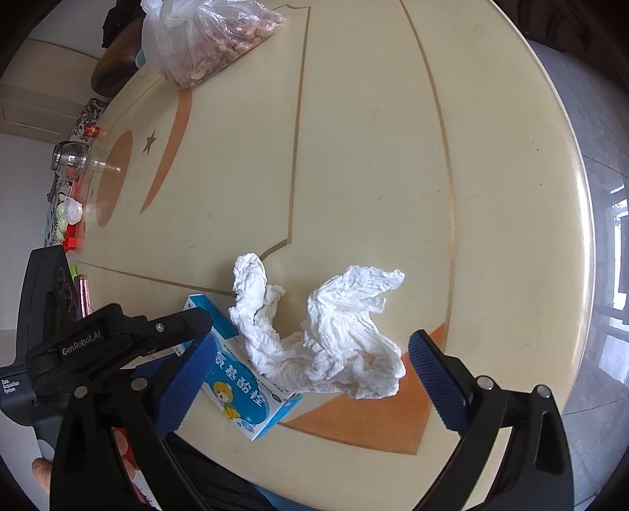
Weighing the round cream table at <354, 138> against the crumpled white tissue at <335, 335> for camera distance, the nearer is the crumpled white tissue.
The spot at pixel <481, 352> and the crumpled white tissue at <335, 335> are 89 mm apart.
From the camera's viewpoint, the closer of the spot at pixel <424, 411> and the spot at pixel <251, 103> is the spot at pixel <424, 411>.
